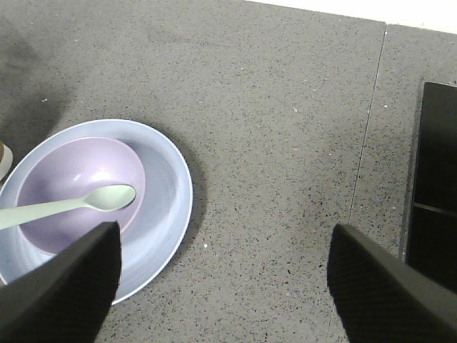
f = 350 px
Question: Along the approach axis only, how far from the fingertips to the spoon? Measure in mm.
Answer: 264 mm

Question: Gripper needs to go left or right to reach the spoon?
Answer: Left

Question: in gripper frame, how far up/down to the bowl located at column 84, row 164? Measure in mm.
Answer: 88 mm down

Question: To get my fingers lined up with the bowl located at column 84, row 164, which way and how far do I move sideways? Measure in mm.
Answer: 171 mm left

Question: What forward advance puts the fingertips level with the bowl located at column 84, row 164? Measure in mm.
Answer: 297 mm

